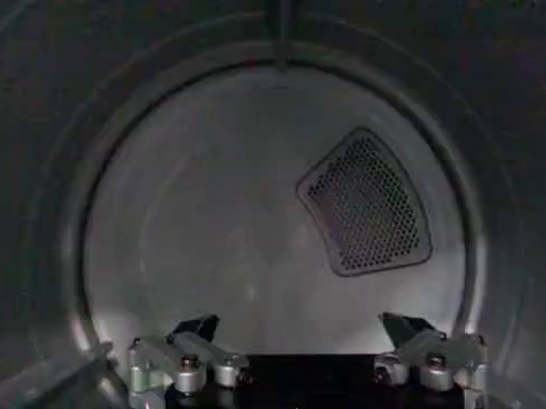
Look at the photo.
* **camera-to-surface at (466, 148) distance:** 18.9 inches.
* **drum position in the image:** (211, 233)
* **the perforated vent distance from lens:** 20.9 inches.
